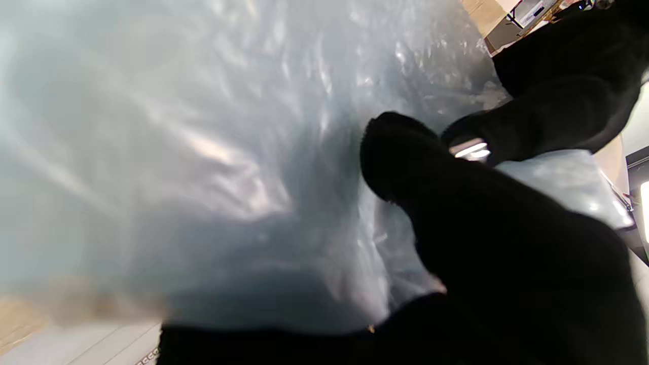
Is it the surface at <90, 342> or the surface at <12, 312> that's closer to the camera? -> The surface at <12, 312>.
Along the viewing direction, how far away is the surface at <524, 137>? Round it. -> About 5 inches.
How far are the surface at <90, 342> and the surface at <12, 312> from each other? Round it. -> About 5 inches.
